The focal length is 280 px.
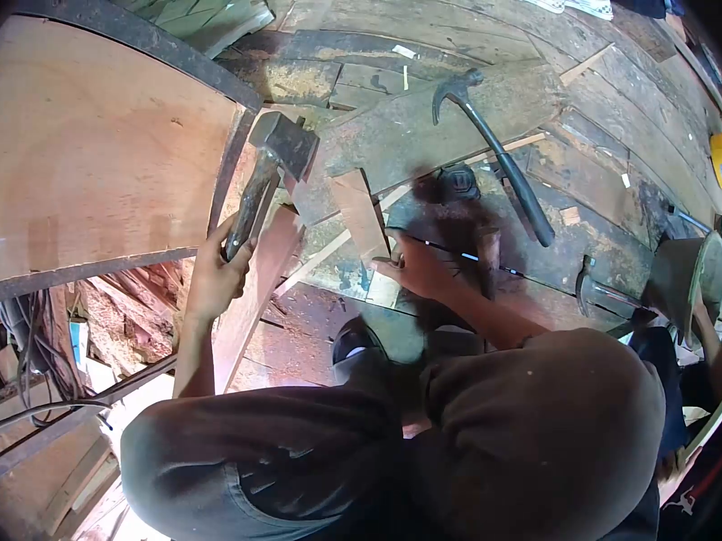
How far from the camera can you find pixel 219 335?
21.53 inches

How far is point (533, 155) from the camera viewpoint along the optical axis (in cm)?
44.4

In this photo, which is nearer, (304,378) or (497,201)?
(497,201)

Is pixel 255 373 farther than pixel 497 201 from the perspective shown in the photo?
Yes

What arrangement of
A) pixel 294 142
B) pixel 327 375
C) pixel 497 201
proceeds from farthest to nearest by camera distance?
pixel 327 375, pixel 497 201, pixel 294 142

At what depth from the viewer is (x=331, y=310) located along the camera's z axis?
0.555 m

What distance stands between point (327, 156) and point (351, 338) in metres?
0.331

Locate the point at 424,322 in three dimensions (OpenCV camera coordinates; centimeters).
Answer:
(12.5, 10.1, 52.5)

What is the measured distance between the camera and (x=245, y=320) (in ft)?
1.759

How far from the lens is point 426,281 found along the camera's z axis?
0.400 metres

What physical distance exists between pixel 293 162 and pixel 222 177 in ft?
0.639

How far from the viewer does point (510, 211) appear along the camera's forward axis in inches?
18.43

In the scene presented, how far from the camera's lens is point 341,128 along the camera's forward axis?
40.6cm

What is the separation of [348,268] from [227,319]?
0.930ft

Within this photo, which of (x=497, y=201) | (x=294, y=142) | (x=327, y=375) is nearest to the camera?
(x=294, y=142)

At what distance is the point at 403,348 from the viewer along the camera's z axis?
0.542 metres

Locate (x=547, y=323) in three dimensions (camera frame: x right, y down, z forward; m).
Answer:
(0.402, 0.109, 0.493)

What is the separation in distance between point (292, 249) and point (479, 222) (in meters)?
0.355

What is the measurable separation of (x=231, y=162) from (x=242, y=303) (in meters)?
0.285

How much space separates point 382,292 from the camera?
0.531 meters

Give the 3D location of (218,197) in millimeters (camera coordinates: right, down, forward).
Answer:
(-273, -143, 472)

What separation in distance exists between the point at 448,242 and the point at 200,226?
0.459m

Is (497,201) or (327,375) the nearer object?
(497,201)
